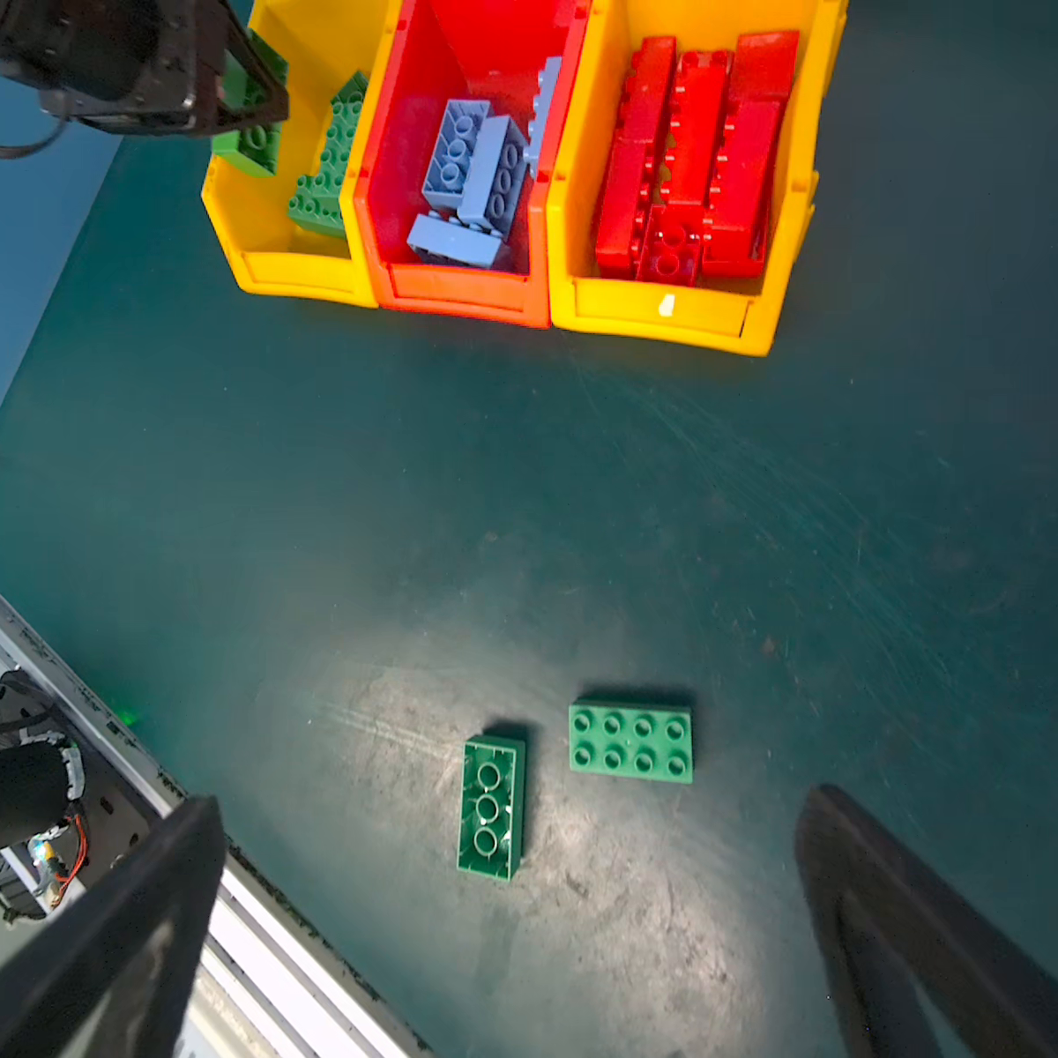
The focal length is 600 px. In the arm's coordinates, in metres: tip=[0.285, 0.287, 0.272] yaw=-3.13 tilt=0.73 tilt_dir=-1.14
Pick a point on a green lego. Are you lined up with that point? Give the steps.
Green lego: pixel (622, 740)
Spot straight below the gripper: (638, 678)
Error right in the image ≈ -0.008 m
Error up in the image ≈ -0.028 m
Image right, in the arm's axes = (cos(yaw), sin(yaw)) = (cos(-3.13), sin(-3.13)) = (-1.000, -0.012)
Image up, in the arm's axes = (-sin(yaw), cos(yaw)) = (0.012, -1.000)
Move = error right * image right + error up * image up = -0.008 * (-1.000, -0.012) + (-0.028) * (0.012, -1.000) = (0.008, 0.028) m
New position = tip + move = (0.285, 0.287) + (0.008, 0.028) = (0.293, 0.315) m
Length of the move = sqrt(0.008^2 + 0.028^2) = 0.029 m
Lined up (within 0.02 m)? 0.029 >= 0.02, so no
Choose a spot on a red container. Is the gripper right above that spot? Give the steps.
Red container: pixel (470, 49)
Spot straight below the gripper: (638, 678)
Error right in the image ≈ -0.081 m
Error up in the image ≈ 0.370 m
Image right, in the arm's axes = (cos(yaw), sin(yaw)) = (cos(-3.13), sin(-3.13)) = (-1.000, -0.012)
Image up, in the arm's axes = (-sin(yaw), cos(yaw)) = (0.012, -1.000)
Move = error right * image right + error up * image up = -0.081 * (-1.000, -0.012) + 0.370 * (0.012, -1.000) = (0.085, -0.369) m
New position = tip + move = (0.285, 0.287) + (0.085, -0.369) = (0.370, -0.082) m
Length of the move = sqrt(0.085^2 + (-0.369)^2) = 0.379 m
Lined up (within 0.02 m)? 0.379 >= 0.02, so no
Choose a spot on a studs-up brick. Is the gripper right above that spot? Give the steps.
Studs-up brick: pixel (494, 185)
Spot straight below the gripper: (638, 678)
Error right in the image ≈ -0.069 m
Error up in the image ≈ 0.281 m
Image right, in the arm's axes = (cos(yaw), sin(yaw)) = (cos(-3.13), sin(-3.13)) = (-1.000, -0.012)
Image up, in the arm's axes = (-sin(yaw), cos(yaw)) = (0.012, -1.000)
Move = error right * image right + error up * image up = -0.069 * (-1.000, -0.012) + 0.281 * (0.012, -1.000) = (0.072, -0.280) m
New position = tip + move = (0.285, 0.287) + (0.072, -0.280) = (0.357, 0.007) m
Length of the move = sqrt(0.072^2 + (-0.280)^2) = 0.289 m
Lined up (within 0.02 m)? 0.289 >= 0.02, so no
